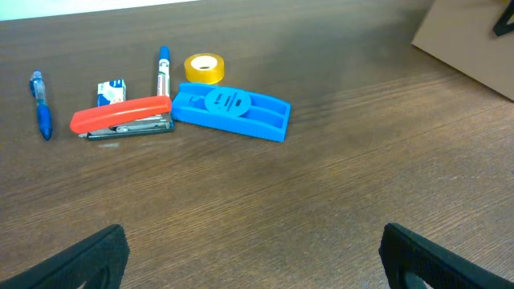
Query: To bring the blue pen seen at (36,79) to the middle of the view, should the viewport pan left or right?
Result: left
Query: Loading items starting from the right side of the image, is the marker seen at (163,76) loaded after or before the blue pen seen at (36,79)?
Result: before
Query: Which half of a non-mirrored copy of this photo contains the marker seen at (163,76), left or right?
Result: left
